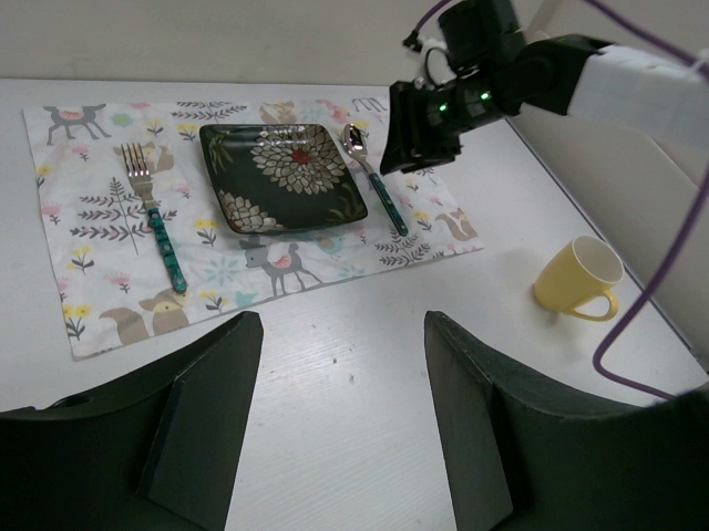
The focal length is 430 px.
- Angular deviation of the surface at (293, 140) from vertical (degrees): 73
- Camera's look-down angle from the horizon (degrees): 51
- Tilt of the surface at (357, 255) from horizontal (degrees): 1
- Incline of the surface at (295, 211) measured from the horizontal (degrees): 6
